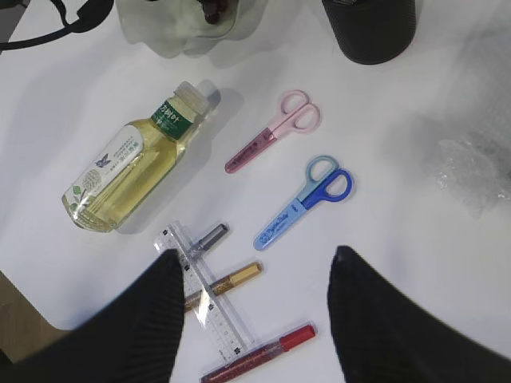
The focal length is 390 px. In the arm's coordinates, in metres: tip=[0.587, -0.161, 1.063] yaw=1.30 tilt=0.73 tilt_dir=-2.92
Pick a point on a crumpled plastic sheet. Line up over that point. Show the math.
Crumpled plastic sheet: at (471, 172)
Where the gripper would land: (360, 255)
Gap right in the image ≈ 0.101 m
Gap up in the image ≈ 0.071 m
Image right, in the arm's axes = (cos(yaw), sin(yaw)) = (cos(1.30), sin(1.30)) = (0.267, 0.964)
Image up, in the arm's axes = (-sin(yaw), cos(yaw)) = (-0.964, 0.267)
Move = gap right × image right + gap up × image up = 0.101 × (0.267, 0.964) + 0.071 × (-0.964, 0.267) = (-0.041, 0.116) m
Target = tip + move = (0.587, -0.161) + (-0.041, 0.116) = (0.546, -0.045) m
Distance to move = √((-0.041)² + 0.116²) = 0.123 m
Already lined up (within 0.02 m)? 0.123 ≥ 0.02, so no
